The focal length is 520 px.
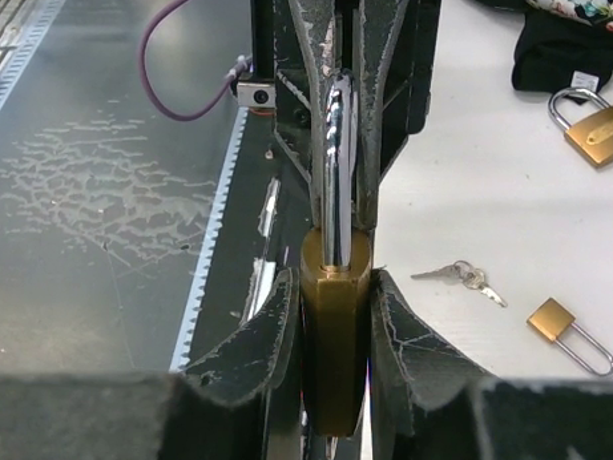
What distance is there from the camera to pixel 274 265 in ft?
1.64

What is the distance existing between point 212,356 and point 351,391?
0.131 feet

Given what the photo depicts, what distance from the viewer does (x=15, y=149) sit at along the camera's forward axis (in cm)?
66.0

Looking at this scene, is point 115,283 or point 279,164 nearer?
point 115,283

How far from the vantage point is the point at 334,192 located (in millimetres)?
108

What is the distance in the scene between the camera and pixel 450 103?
565 mm

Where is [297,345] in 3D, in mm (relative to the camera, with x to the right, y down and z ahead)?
(-2, 20, 92)

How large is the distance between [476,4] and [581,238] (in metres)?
0.35

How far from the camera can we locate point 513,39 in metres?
0.60

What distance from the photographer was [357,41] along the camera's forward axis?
0.15 metres

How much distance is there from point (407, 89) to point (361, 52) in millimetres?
47

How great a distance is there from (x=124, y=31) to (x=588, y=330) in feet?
2.30

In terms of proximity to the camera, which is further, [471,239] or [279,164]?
[279,164]

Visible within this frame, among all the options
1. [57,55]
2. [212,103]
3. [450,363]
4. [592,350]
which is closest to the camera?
[450,363]

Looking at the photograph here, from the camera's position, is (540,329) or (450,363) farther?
(540,329)

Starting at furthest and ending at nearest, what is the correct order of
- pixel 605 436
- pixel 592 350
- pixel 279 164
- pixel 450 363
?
pixel 279 164 → pixel 592 350 → pixel 450 363 → pixel 605 436

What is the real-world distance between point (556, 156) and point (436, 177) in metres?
0.12

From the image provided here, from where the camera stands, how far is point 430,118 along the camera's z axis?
0.56 metres

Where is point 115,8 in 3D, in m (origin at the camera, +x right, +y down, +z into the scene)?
(-0.285, -0.331, 0.787)

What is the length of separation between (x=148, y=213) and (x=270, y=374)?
1.682 ft

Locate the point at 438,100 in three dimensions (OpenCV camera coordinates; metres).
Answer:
(0.148, -0.146, 0.571)

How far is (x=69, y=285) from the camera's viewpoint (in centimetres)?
53.4

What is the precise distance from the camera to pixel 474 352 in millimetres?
420
